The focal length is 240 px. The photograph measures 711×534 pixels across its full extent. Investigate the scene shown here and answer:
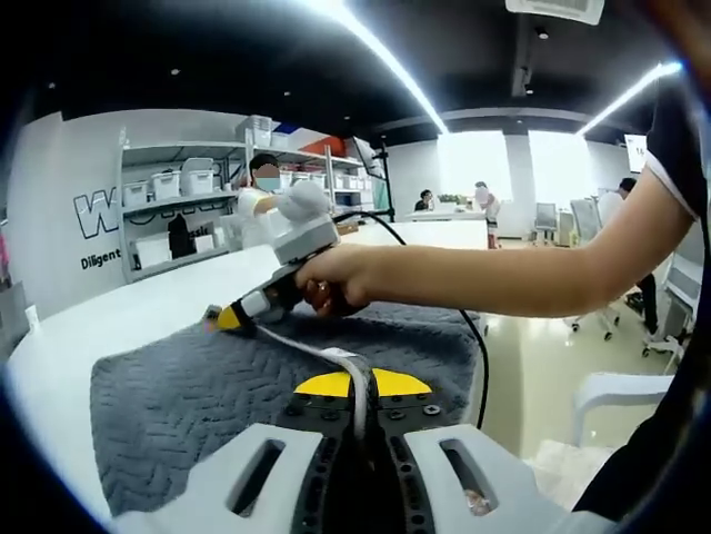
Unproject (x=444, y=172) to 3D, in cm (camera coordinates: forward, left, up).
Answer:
(509.3, -202.9, 221.1)

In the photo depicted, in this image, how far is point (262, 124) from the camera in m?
2.489

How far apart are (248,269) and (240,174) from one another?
9.329 feet

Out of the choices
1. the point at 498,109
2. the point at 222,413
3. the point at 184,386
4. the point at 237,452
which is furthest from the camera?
the point at 498,109

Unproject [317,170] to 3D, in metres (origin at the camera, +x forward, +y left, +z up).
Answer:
(4.155, 0.802, 1.783)

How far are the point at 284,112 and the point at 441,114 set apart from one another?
3249mm

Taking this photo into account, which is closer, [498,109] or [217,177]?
[217,177]

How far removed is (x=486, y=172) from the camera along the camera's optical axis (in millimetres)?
4605

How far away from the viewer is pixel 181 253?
1.963m

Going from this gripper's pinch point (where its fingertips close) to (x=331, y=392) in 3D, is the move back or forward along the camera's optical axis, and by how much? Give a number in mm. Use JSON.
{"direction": "back", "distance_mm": 38}

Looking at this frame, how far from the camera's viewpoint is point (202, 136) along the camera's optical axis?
7.446 feet

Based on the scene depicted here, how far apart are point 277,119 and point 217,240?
2503 mm

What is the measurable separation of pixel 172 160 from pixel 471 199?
4.249 metres

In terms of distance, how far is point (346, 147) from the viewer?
498.4 cm

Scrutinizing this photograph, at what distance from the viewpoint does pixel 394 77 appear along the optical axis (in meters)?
2.739

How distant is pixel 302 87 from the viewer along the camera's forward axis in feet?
8.572

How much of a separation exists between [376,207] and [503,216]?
399.6cm

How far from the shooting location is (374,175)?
197.6 centimetres

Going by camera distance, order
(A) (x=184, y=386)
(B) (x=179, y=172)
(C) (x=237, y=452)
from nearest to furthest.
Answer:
(C) (x=237, y=452), (A) (x=184, y=386), (B) (x=179, y=172)

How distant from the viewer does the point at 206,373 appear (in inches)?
6.98

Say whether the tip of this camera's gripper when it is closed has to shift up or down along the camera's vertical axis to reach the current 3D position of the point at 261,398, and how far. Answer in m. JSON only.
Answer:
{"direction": "down", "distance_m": 0.052}

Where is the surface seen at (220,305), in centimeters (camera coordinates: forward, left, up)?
(38.0, 25.8, -7.3)

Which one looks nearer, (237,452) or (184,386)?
(237,452)

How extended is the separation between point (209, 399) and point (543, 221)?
5.639 meters

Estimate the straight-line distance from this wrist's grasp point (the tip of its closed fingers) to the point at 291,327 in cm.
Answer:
17.2

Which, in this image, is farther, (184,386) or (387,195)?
(387,195)

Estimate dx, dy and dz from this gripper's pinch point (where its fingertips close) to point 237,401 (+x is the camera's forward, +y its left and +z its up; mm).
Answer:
(21, 94, -56)
